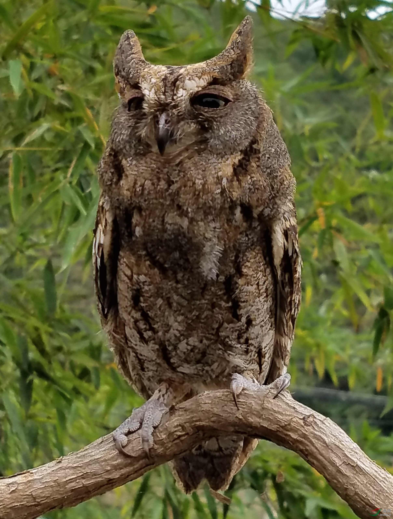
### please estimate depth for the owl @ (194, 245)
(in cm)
Around 38.2 cm.

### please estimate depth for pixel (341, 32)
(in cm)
Around 48.7 cm.

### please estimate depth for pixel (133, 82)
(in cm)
Around 37.5 cm.

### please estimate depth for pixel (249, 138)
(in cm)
Around 38.4 cm.

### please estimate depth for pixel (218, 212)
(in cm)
Around 38.0 cm.

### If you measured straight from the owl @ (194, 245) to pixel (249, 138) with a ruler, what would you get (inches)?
Around 2.0 in.

